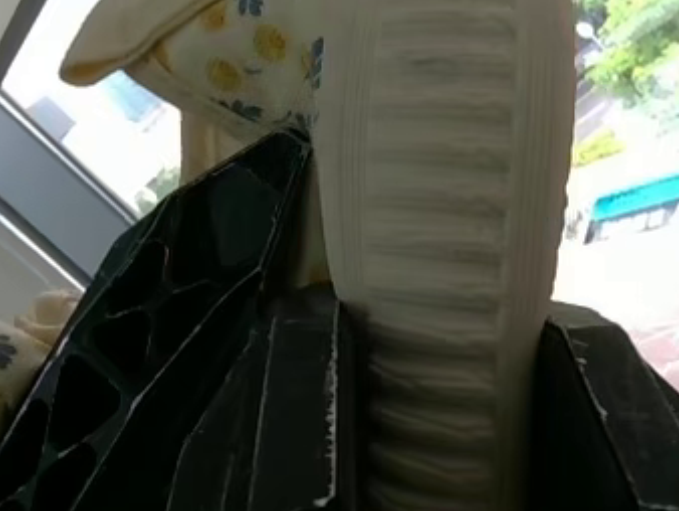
how far away is the cream-white rubbery clog shoe @ (444, 200) from the camera in this shot
(in inches) Answer: 3.1 inches
Give me the depth of the spot at pixel (647, 505). (in inches) Answer: 2.4 inches
What's the camera's distance to the spot at pixel (521, 322)? (in inches) Answer: 3.2 inches
Need the farther of the spot at pixel (280, 27) and the spot at pixel (318, 447) from the camera. Answer: the spot at pixel (280, 27)
How much distance separates the camera from the spot at pixel (521, 11)? (in inches) Answer: 3.2 inches
What depth would a depth sensor at the camera report for the spot at pixel (153, 341)? (in inches) Answer: 4.1 inches
